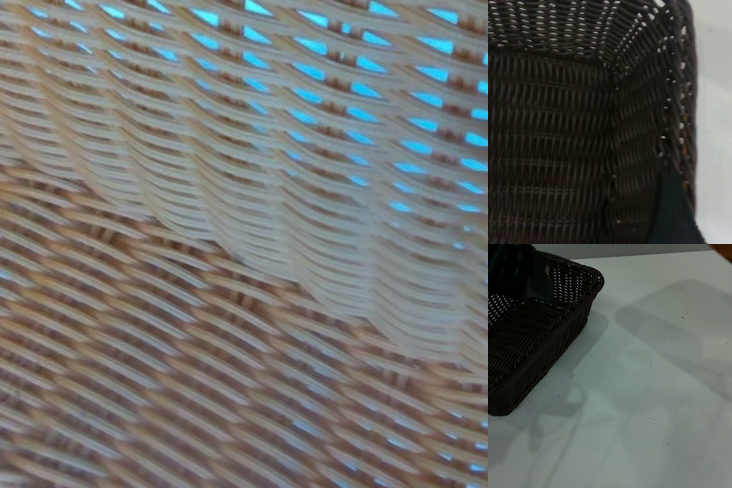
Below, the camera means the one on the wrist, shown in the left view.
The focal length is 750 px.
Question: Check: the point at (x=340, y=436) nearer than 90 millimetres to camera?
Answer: no

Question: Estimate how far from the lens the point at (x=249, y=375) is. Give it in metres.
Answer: about 0.19 metres

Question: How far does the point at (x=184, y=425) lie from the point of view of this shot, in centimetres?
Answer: about 19 centimetres

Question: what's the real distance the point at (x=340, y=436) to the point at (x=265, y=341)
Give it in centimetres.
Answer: about 3 centimetres

